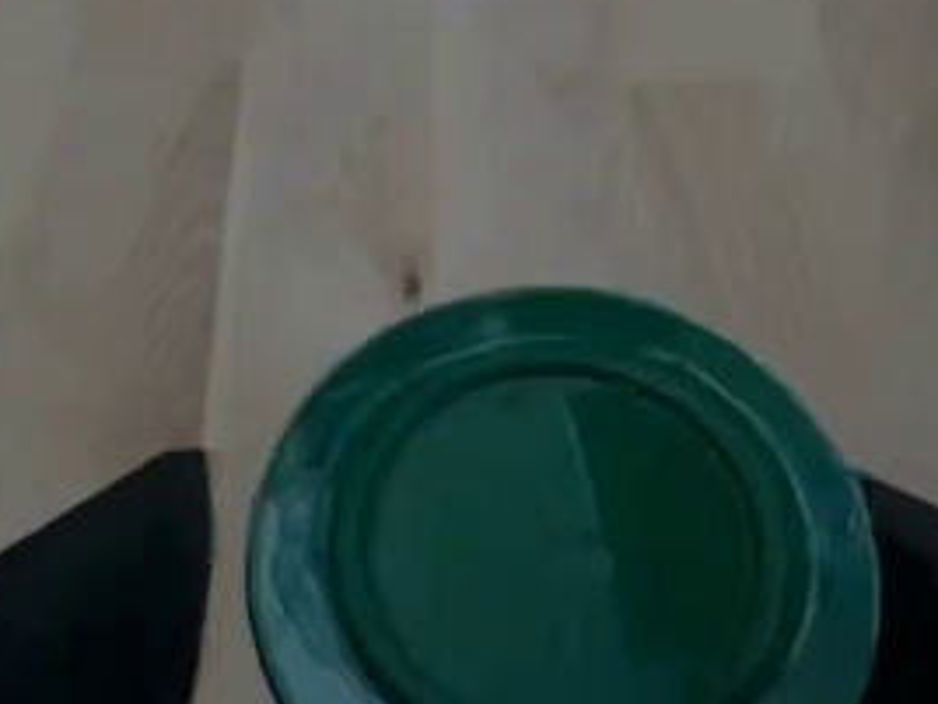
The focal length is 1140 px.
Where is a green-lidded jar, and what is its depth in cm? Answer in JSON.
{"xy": [565, 590], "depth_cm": 7.8}
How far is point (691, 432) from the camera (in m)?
0.084
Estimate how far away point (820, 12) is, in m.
0.254
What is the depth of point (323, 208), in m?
0.236
